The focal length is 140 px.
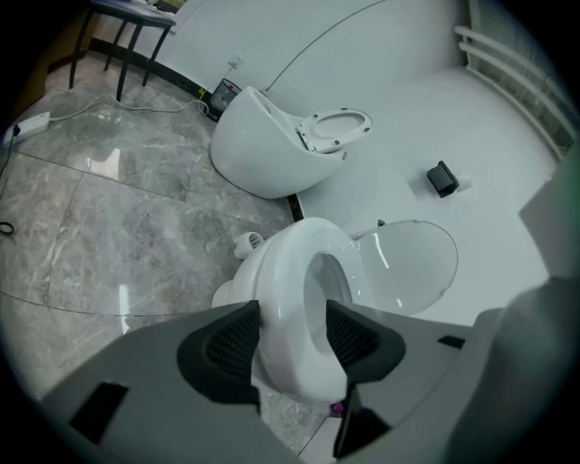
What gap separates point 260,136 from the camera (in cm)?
47.3

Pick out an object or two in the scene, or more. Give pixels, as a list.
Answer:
- toilet seat (288, 272)

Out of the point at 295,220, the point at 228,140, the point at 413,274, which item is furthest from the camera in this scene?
the point at 295,220

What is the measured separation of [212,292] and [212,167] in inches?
23.85

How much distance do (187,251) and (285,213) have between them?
2.504ft

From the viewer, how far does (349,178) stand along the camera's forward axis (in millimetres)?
920

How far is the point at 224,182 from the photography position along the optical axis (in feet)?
2.15

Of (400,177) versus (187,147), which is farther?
(400,177)

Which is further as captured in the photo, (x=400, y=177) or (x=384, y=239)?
(x=400, y=177)

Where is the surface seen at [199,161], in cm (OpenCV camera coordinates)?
(-46.4, -35.1, 56.3)

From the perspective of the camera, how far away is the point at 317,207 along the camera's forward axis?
1027 millimetres

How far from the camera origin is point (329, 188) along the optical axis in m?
1.00

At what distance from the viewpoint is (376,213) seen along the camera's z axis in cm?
77.6

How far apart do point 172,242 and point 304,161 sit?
2.097 feet

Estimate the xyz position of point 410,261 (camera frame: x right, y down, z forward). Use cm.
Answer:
(44.2, 11.1, 41.3)

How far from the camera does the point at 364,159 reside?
0.87 m

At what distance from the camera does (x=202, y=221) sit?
0.49 m

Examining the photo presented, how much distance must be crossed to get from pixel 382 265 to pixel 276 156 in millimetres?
623
